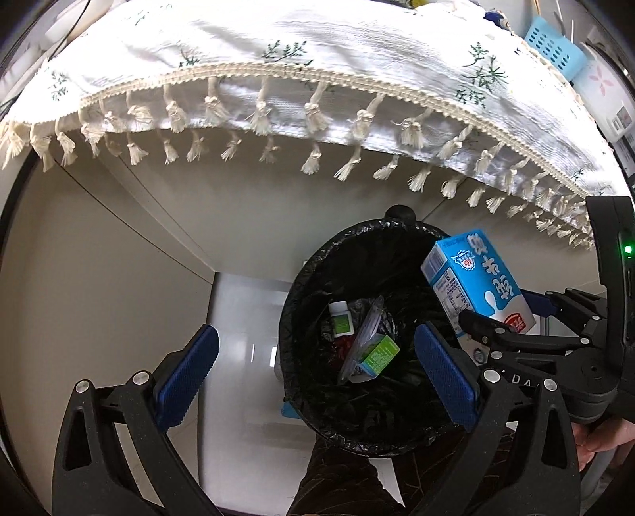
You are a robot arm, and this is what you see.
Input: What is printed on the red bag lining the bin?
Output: The bag is black, with no visible print.
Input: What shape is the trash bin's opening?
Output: Round
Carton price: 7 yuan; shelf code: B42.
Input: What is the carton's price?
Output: The carton's price is 7 yuan.
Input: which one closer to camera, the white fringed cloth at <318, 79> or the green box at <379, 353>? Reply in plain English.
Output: The white fringed cloth is closer to the camera.
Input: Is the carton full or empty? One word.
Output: Unknown
